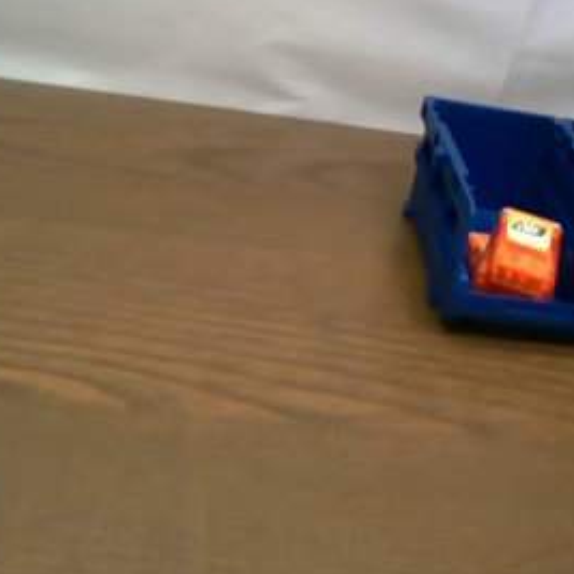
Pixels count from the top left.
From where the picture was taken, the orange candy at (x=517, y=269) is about 15 in away.
